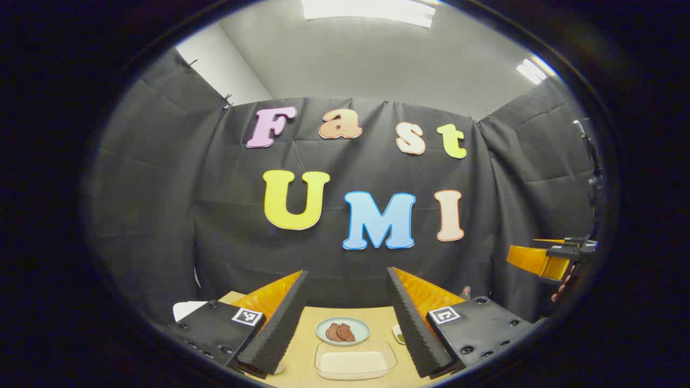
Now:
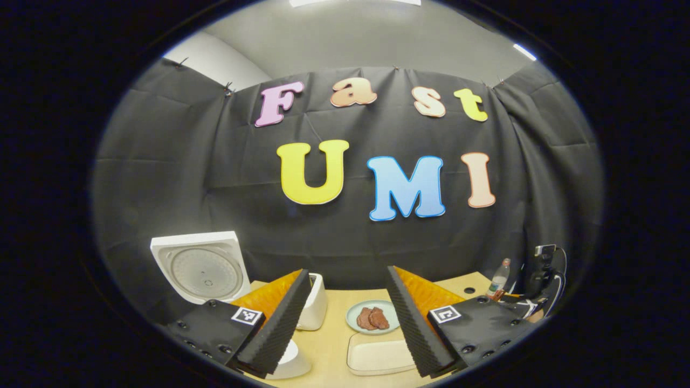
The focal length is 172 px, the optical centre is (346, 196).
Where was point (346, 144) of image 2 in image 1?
[327, 177]
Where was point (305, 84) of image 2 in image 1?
[298, 110]
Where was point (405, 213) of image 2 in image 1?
[376, 244]
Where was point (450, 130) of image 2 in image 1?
[427, 168]
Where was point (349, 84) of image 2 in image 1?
[338, 115]
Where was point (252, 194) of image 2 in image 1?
[236, 212]
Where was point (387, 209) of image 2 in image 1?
[359, 240]
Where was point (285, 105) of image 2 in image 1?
[277, 130]
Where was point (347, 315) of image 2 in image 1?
[317, 328]
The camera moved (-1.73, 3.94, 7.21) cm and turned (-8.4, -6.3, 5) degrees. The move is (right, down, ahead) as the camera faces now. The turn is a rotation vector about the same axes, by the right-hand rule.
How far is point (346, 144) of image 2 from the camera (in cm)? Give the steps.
Match in image 1: (327, 177)
Lens distortion: too large to triangulate
Estimated depth ≈ 76.3 cm
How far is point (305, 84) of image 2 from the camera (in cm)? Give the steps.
Match in image 1: (298, 110)
Lens distortion: too large to triangulate
Estimated depth ≈ 81.0 cm
